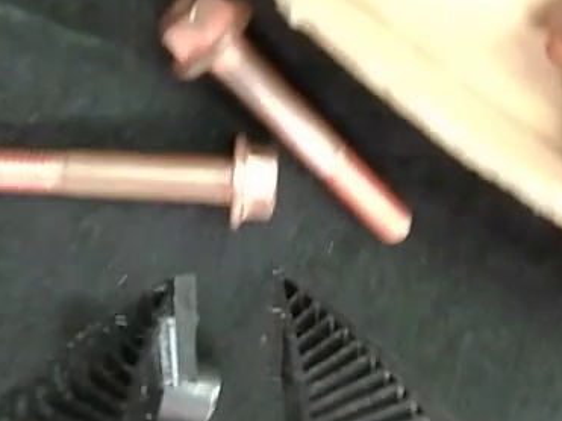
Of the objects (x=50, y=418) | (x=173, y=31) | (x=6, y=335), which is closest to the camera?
(x=50, y=418)

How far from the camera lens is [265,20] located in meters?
0.131

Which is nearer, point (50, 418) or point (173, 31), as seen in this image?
point (50, 418)

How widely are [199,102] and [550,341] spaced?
9.9 cm

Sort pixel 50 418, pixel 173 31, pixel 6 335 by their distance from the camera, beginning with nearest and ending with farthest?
pixel 50 418 < pixel 173 31 < pixel 6 335

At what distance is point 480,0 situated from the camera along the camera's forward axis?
0.137 metres

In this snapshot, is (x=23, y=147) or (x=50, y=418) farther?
(x=23, y=147)

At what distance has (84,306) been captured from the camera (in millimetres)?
158

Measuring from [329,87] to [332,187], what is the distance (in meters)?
0.022

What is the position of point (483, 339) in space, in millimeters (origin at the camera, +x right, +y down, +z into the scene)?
(48, 30, 165)

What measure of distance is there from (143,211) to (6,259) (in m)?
0.034

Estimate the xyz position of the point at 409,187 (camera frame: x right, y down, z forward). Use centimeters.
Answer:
(2.7, -0.5, 14.7)

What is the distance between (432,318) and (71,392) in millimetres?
92

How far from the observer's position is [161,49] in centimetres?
13.3

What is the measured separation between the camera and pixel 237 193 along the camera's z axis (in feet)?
0.467

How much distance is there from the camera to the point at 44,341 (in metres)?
0.163

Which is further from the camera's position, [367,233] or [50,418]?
[367,233]

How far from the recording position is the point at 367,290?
0.159 m

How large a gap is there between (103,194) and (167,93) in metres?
0.026

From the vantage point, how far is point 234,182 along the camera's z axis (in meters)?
0.141

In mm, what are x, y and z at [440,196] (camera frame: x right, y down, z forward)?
(34, -3, 148)

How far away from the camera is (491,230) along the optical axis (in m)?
0.152

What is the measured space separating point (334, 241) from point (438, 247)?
23 millimetres
